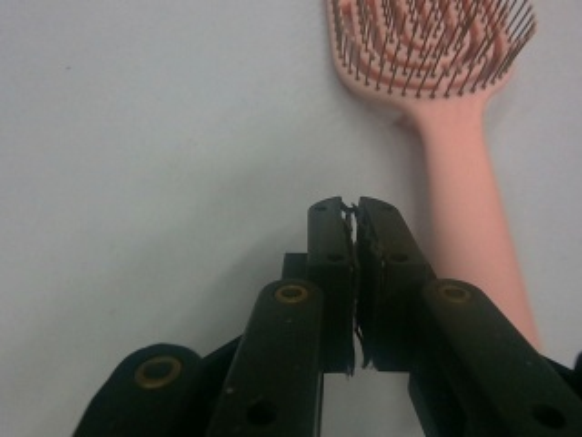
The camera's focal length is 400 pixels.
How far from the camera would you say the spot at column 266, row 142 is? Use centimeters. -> 15.9 centimeters
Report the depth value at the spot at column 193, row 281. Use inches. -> 5.8 inches
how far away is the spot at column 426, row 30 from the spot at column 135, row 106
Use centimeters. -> 12.3 centimeters
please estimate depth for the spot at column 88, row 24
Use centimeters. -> 18.4 centimeters
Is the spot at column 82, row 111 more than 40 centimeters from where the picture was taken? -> No
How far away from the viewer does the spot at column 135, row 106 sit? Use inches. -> 6.7 inches
